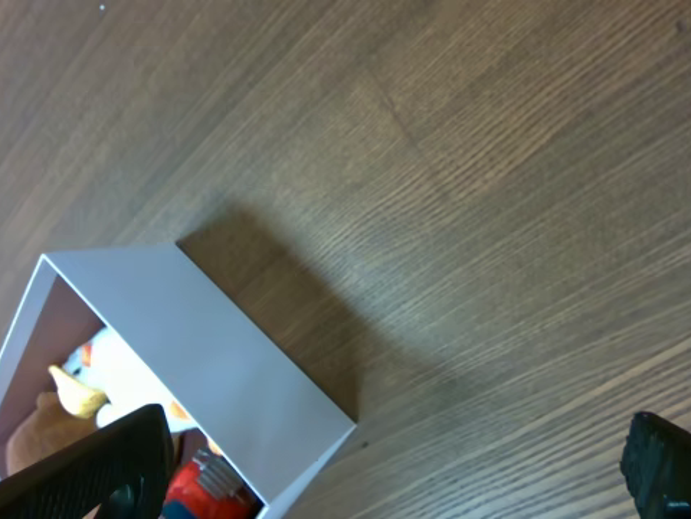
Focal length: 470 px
How far would my fingertips travel in a straight line to get to the brown plush?

The brown plush is 33.5 cm away.

